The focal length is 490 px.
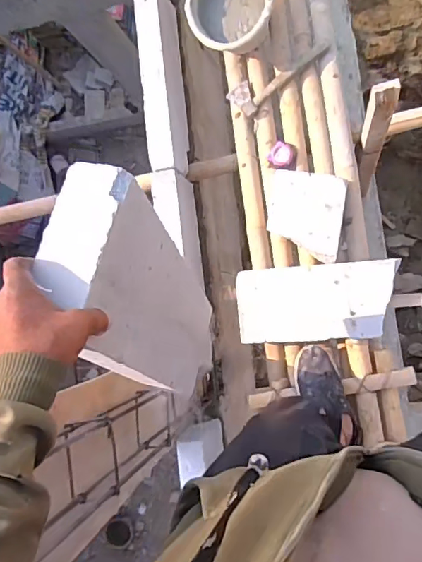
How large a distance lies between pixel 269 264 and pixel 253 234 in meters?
0.10

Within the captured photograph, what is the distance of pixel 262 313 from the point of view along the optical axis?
1.38m

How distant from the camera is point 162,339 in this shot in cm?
79.4

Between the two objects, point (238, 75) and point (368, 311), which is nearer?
point (368, 311)

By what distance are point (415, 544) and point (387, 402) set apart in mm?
1075

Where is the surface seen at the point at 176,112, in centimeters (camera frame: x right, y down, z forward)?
(-10.6, -51.2, 146.9)

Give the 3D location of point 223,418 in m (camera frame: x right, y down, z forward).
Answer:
(0.040, 0.439, 1.600)

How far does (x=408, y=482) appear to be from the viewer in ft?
1.20

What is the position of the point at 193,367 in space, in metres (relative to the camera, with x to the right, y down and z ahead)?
(-0.036, 0.179, 1.033)

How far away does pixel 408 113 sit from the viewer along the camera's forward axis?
142.0cm

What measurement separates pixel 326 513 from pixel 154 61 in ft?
4.56

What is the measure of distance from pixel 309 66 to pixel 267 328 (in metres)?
0.79

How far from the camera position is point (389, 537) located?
12.27 inches

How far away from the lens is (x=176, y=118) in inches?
57.15

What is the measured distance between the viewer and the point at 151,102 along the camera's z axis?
1.43 metres

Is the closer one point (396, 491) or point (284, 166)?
point (396, 491)

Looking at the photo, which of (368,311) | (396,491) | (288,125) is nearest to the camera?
(396,491)

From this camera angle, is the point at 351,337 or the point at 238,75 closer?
the point at 351,337

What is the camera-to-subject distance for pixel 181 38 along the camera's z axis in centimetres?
165.8

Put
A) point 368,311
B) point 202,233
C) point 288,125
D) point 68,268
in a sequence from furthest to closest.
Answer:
point 202,233 > point 288,125 > point 368,311 > point 68,268

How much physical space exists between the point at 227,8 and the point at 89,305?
1225mm

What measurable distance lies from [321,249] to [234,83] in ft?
1.96

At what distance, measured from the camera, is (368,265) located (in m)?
1.30
